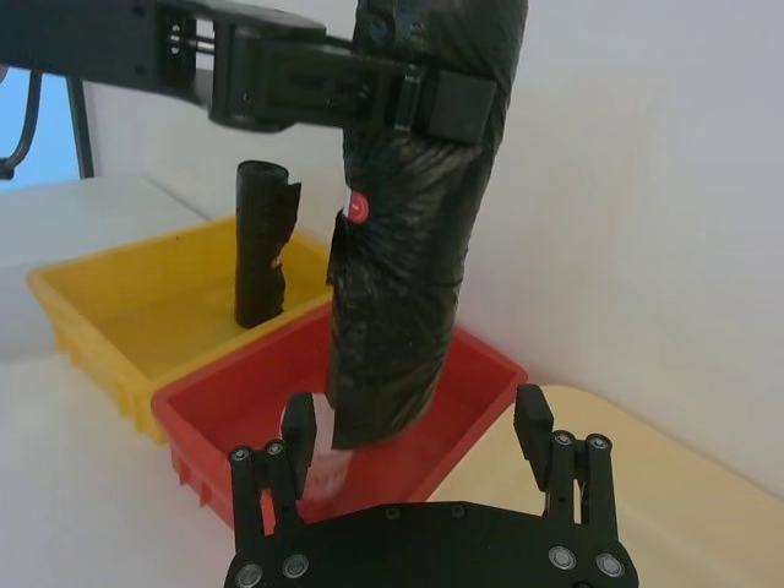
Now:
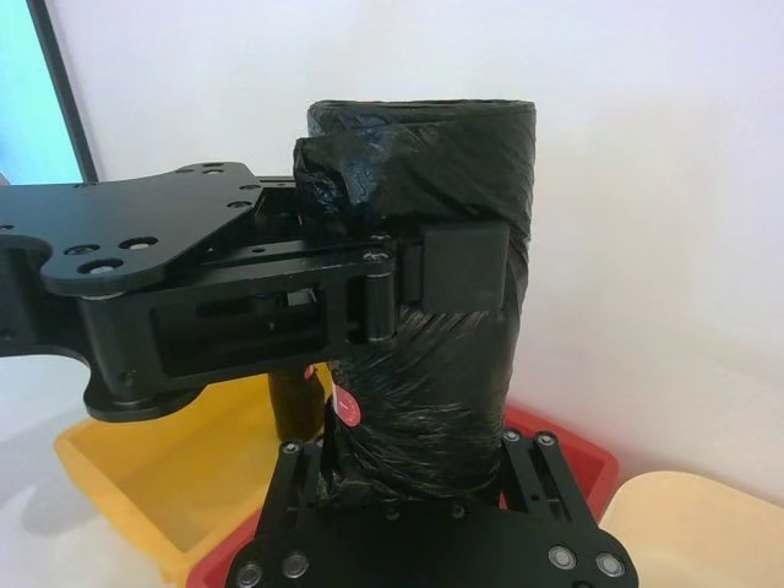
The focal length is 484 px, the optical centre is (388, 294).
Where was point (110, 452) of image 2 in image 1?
[77, 300]
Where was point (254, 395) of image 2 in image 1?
[220, 281]
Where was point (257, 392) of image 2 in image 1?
[224, 280]
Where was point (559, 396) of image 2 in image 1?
[490, 317]
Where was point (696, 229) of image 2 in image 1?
[627, 184]
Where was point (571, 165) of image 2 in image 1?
[541, 113]
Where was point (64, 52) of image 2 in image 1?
out of view
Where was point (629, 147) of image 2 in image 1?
[590, 105]
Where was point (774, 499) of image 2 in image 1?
[637, 415]
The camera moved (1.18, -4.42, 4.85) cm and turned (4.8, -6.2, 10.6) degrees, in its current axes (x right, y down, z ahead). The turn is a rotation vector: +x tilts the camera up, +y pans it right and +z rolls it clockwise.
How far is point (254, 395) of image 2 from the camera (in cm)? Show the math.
Match in image 1: (220, 281)
Lens distortion: small
Corrected for the turn = (220, 281) rotated by (-4.8, 6.2, -10.6) degrees = (280, 347)
Parallax in y = 347 - 395 = -48 px
Pixels from centre = 347 - 294 = 53 px
Depth = (focal length * move down - pixels from centre * move ahead) / parallax = (484 * (-4.42) - 53 * 4.85) / (-48) = (-2139.28 - 257.05) / (-48) = -2396.33 / (-48) = 49.9 cm
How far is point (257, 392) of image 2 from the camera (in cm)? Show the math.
Match in image 1: (224, 280)
Lens distortion: small
Corrected for the turn = (224, 280) rotated by (-4.8, 6.2, -10.6) degrees = (284, 345)
Parallax in y = 345 - 392 = -47 px
Pixels from centre = 345 - 294 = 51 px
Depth = (focal length * move down - pixels from centre * move ahead) / parallax = (484 * (-4.42) - 51 * 4.85) / (-47) = (-2139.28 - 247.35) / (-47) = -2386.63 / (-47) = 50.8 cm
